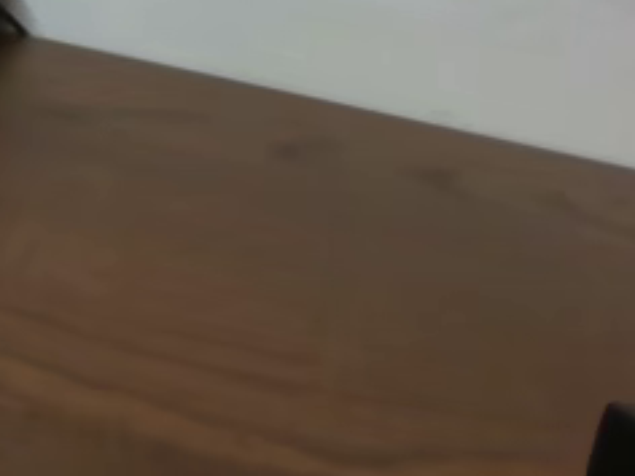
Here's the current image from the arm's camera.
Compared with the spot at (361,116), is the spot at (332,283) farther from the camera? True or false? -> false
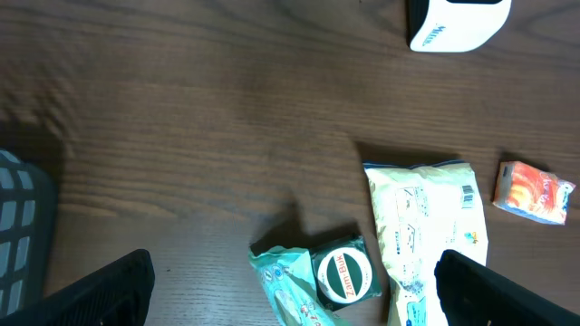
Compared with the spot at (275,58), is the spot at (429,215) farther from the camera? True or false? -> false
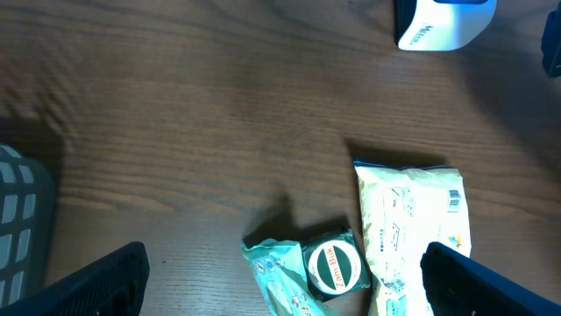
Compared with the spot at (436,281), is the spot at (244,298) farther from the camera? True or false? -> true
